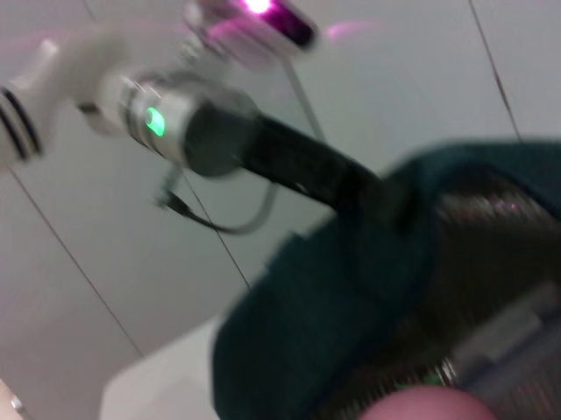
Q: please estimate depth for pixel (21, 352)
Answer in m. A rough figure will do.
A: 1.32 m
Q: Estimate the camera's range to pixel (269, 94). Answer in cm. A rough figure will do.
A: 127 cm
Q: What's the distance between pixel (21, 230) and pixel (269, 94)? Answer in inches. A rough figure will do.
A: 26 in
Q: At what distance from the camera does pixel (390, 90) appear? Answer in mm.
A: 814 mm
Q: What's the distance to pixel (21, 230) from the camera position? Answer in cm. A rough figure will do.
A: 127 cm
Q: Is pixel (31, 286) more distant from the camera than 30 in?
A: yes
